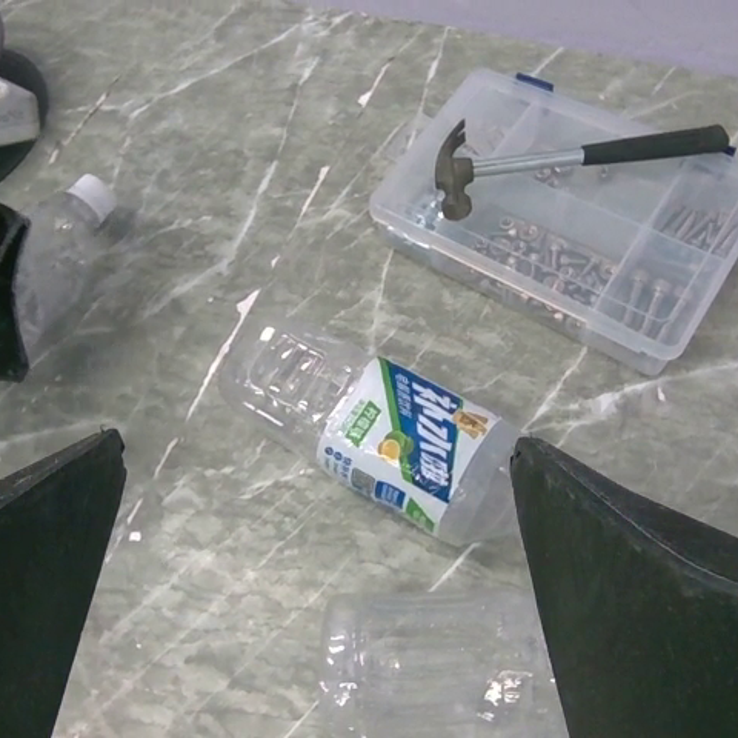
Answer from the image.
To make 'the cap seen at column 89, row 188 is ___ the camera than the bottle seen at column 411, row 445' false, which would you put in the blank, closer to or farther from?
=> Closer to
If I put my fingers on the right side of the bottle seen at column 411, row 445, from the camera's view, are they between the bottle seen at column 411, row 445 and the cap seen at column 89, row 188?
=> No
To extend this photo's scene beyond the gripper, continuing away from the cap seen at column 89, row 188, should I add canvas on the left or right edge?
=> Right
